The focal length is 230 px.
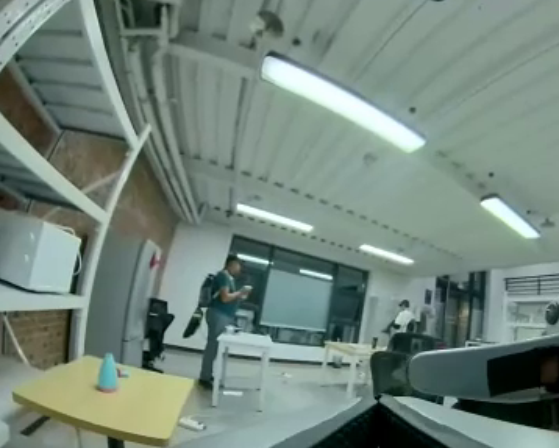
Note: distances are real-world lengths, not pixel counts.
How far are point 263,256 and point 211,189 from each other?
1.797 metres

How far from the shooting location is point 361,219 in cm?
405.1

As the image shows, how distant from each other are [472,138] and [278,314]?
15.585ft

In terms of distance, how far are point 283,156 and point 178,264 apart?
3.407 m

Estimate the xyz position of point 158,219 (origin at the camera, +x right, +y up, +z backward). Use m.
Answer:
(-2.038, 0.133, -4.156)

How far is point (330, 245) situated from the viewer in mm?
5527

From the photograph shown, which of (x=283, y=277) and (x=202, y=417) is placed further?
(x=283, y=277)

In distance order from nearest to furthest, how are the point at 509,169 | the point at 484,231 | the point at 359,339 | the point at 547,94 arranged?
1. the point at 547,94
2. the point at 509,169
3. the point at 484,231
4. the point at 359,339

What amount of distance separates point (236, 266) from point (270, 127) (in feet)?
5.993

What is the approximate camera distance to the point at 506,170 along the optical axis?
1.756 m

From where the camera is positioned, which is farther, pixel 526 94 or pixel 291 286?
pixel 291 286

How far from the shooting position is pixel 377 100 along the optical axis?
185.5 cm

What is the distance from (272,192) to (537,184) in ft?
11.872

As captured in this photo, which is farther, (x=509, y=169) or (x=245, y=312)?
(x=245, y=312)

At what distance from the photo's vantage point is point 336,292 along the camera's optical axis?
524.9cm

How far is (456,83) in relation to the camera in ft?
4.498

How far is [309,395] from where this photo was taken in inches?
113.56

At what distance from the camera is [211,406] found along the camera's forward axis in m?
2.245

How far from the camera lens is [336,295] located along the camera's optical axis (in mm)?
5230

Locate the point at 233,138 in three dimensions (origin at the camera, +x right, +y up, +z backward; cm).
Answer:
(-58.0, 103.2, -302.0)

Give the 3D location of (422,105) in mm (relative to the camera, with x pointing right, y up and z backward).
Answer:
(1080, 1065, -1686)

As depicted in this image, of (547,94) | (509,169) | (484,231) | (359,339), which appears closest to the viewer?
(547,94)

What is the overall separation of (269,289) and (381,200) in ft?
10.225
